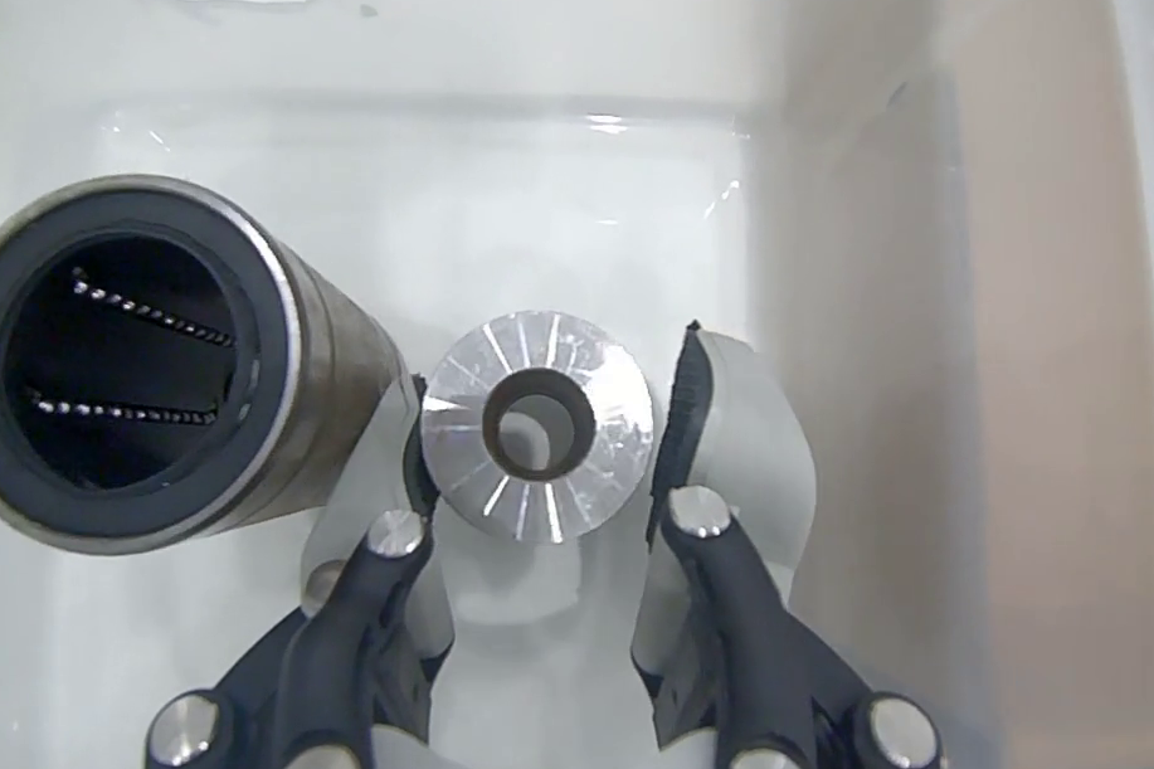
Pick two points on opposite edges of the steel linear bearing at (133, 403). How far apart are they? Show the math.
Physical span ≈ 5.0 cm
Endpoints: (46, 542), (252, 218)
Span in the image = √((252 - 46)² + (542 - 218)²) = 384 px
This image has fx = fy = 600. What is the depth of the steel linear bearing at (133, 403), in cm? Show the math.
Depth = focal length · physical span / span in the image = 600 · 5.0 / 384 = 7.8 cm
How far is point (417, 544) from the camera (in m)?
0.085
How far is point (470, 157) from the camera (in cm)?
15.6
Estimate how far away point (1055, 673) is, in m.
0.068
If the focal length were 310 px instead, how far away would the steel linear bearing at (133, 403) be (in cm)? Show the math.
Depth = focal length · physical span / span in the image = 310 · 5.0 / 384 = 4.0 cm
